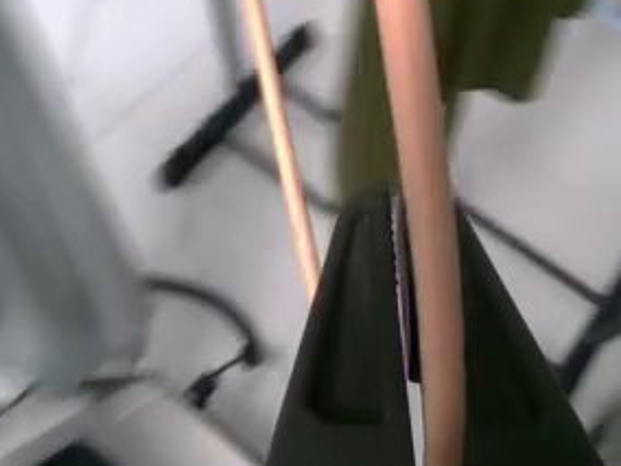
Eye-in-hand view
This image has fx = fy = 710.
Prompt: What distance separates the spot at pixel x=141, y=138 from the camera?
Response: Somewhere near 126.2 cm.

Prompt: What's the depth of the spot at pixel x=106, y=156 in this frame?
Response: The camera is 124.9 cm from the spot at pixel x=106, y=156.

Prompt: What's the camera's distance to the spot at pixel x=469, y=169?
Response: Close to 123.0 cm.

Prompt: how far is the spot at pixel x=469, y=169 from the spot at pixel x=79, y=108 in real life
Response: Looks like 70.4 cm.

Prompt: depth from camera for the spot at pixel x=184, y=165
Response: Close to 120.2 cm.

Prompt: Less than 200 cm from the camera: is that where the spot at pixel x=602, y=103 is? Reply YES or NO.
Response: YES

